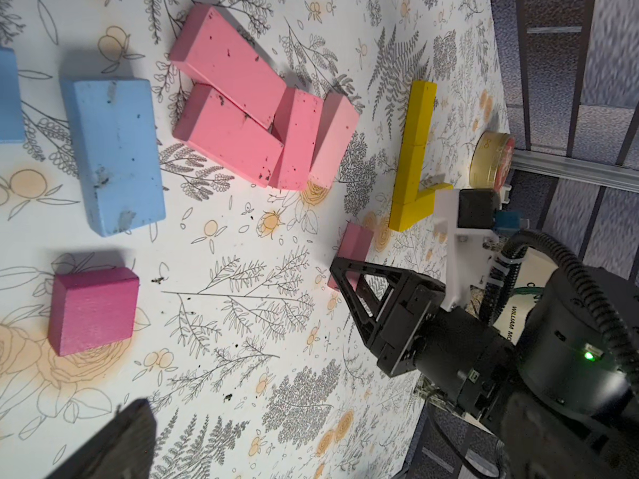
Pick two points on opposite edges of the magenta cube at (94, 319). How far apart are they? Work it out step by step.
Actual span ~ 3.2 cm
Edge pixels: (89, 271), (98, 347)
Span in the image = sqrt((98 - 89)**2 + (347 - 271)**2) = 77 px
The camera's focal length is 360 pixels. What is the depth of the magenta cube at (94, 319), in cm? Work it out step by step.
Depth = focal length * actual span / span in the image = 360 * 3.2 / 77 = 15.0 cm
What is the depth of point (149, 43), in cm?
16.0
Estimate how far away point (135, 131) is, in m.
0.151
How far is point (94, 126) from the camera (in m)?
0.139
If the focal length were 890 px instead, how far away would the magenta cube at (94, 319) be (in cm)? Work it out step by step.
Depth = focal length * actual span / span in the image = 890 * 3.2 / 77 = 37.0 cm
